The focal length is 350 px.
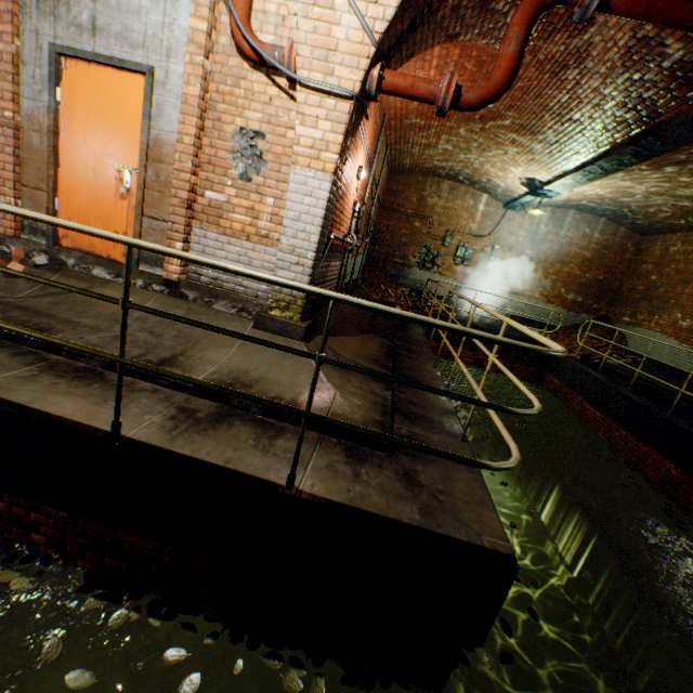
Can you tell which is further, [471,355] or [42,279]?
[471,355]

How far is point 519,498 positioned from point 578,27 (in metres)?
11.2

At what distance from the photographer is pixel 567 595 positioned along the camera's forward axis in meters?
7.75

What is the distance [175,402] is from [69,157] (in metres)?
3.54

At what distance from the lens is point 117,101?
394cm

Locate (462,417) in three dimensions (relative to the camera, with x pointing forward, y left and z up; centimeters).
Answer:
(1245, -418, -255)

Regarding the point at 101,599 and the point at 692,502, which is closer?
the point at 101,599

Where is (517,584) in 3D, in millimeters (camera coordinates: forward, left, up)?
(8102, -3987, -5557)

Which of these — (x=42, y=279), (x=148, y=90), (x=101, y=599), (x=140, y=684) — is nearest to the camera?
(x=42, y=279)

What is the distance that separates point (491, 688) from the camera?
613cm

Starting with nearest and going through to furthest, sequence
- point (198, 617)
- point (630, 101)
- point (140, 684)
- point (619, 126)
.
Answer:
point (198, 617) < point (140, 684) < point (630, 101) < point (619, 126)

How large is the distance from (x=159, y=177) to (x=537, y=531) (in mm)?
11576

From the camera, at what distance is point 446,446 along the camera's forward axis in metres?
3.38

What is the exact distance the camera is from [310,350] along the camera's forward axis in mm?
4086

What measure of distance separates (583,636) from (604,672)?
64 cm

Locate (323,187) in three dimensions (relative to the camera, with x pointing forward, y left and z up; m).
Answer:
(3.73, 0.25, 1.71)

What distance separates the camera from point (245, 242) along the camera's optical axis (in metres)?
4.19

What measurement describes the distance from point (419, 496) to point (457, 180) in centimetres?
1252

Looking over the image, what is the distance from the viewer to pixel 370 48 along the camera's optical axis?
3.21 meters

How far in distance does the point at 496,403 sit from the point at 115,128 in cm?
1225

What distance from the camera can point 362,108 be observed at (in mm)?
3607

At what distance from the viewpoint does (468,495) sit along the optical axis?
2.70 m

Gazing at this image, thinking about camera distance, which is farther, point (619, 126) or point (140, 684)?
point (619, 126)
